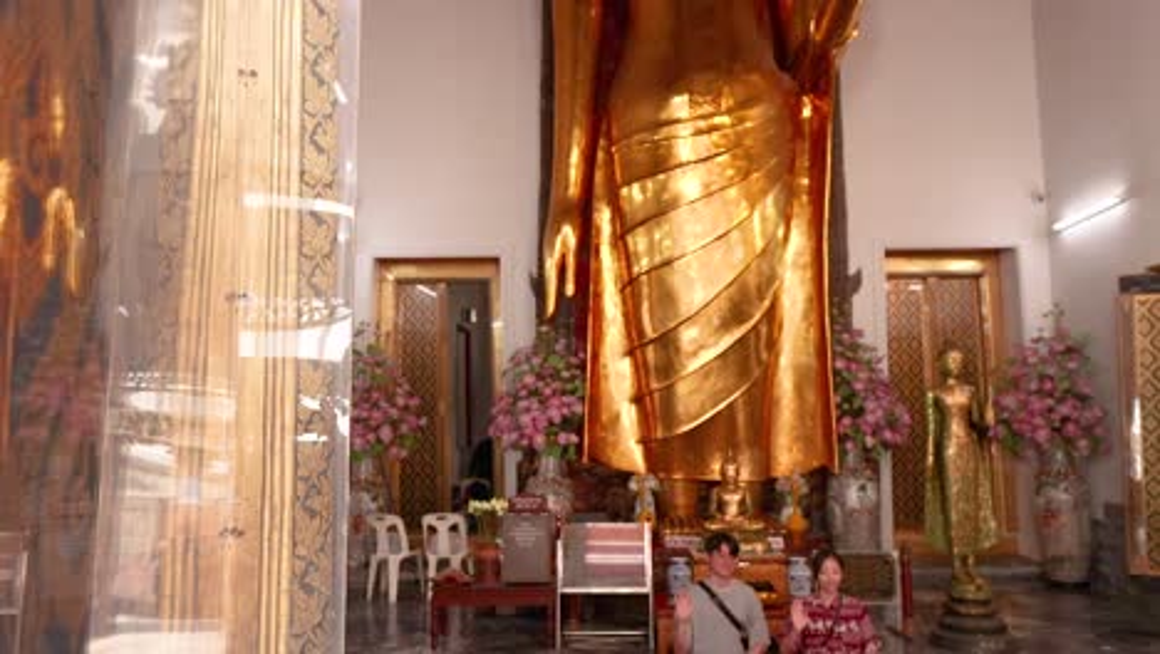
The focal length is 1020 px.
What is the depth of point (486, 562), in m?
4.875
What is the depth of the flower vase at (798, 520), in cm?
553.7
